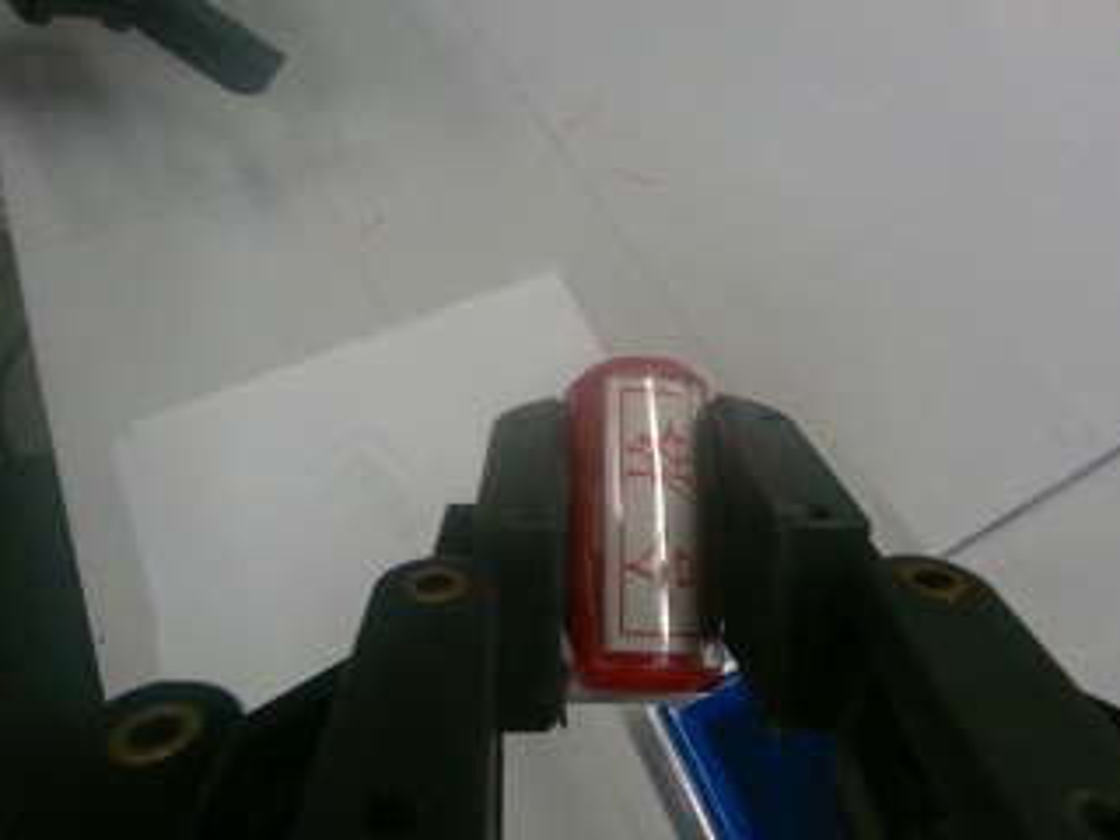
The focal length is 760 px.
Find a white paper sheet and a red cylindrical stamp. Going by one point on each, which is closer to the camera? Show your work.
White paper sheet: at (295, 477), depth ≈ 22.4 cm
Red cylindrical stamp: at (635, 400), depth ≈ 10.2 cm
Depths: 10.2 < 22.4
Closer to the camera: red cylindrical stamp
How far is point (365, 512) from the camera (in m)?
0.22
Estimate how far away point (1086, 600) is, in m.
0.22
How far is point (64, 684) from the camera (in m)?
0.30
